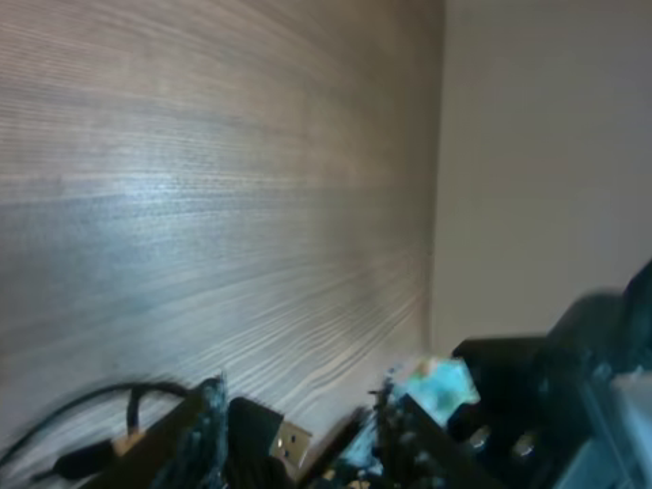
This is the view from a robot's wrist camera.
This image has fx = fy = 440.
### In this picture, how far from the camera is the plain beige wall at column 579, row 162?
84.7 centimeters

### What's farther from the viewpoint: the spot at pixel column 549, row 41 or the spot at pixel column 249, row 242?
the spot at pixel column 549, row 41

### How far back is the spot at pixel column 514, row 103 relative to the spot at pixel column 325, row 427, as seen by the camera?
31.3 centimeters

### If I'm looking through this camera, how far away is the spot at pixel column 614, row 406?
17.4 centimeters

### In this picture, how far from the camera is the spot at pixel column 6, row 470?
22.2 centimeters

### Estimate how far the plain beige wall at column 579, row 162 lies from the spot at pixel column 325, row 427 in the physical scene.
67.8 centimeters

### Q: distance between the spot at pixel column 514, row 103 and the spot at pixel column 614, row 406?
82.9 centimeters

### Camera distance of the spot at pixel column 226, row 290?
36.9 centimeters

